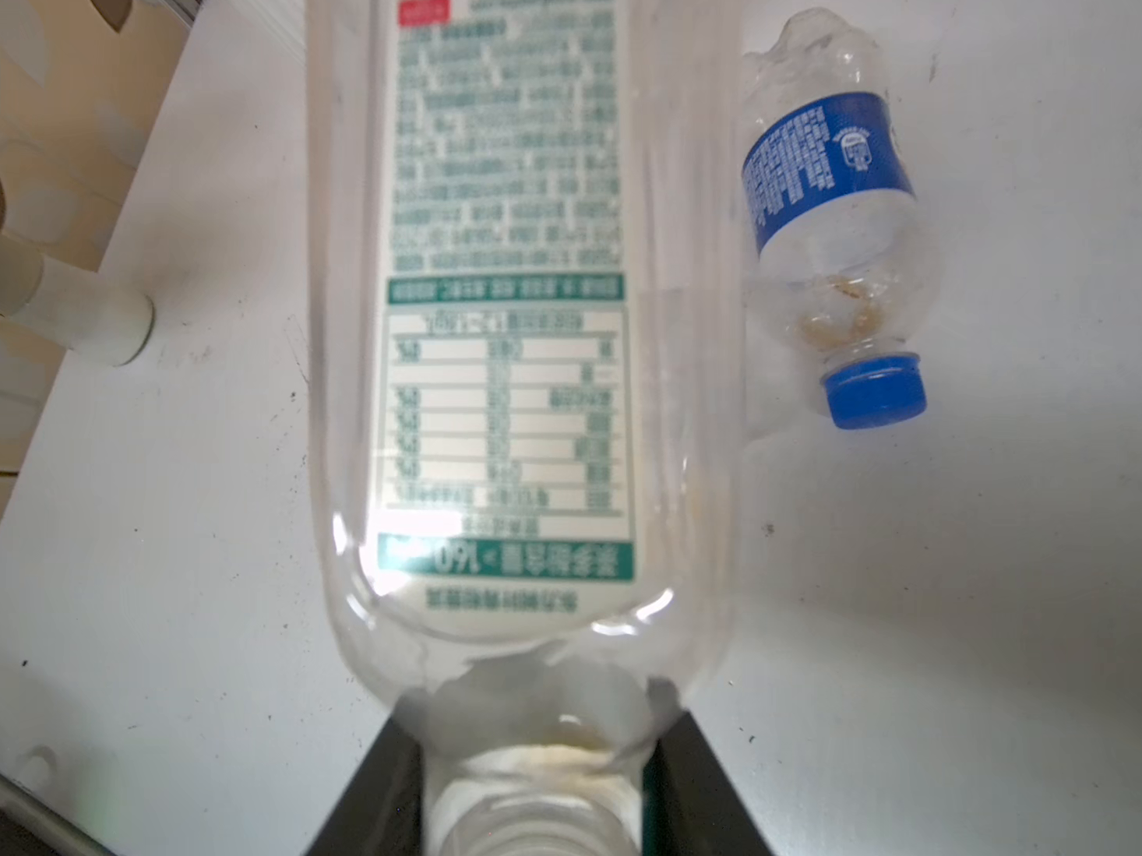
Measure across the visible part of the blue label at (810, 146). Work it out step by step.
Physical size ~ 3.7 cm
Edge pixels: (796, 110), (831, 200)
Size in pixels = sqrt((831 - 796)**2 + (200 - 110)**2) = 97 px
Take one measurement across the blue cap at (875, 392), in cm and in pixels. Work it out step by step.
Physical size ~ 2.6 cm
Edge pixels: (868, 360), (884, 426)
Size in pixels = sqrt((884 - 868)**2 + (426 - 360)**2) = 68 px
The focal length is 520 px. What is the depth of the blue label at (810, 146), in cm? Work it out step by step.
Distance from the camera = focal length * physical size / size in pixels = 520 * 3.7 / 97 = 19.8 cm
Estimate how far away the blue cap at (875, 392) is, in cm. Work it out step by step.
Distance from the camera = focal length * physical size / size in pixels = 520 * 2.6 / 68 = 19.9 cm
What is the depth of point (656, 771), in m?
0.077
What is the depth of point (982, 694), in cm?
17.8
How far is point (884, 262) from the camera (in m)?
0.193
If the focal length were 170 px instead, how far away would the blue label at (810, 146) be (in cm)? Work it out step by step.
Distance from the camera = focal length * physical size / size in pixels = 170 * 3.7 / 97 = 6.5 cm
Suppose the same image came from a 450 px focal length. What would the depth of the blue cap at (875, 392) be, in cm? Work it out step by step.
Distance from the camera = focal length * physical size / size in pixels = 450 * 2.6 / 68 = 17.2 cm
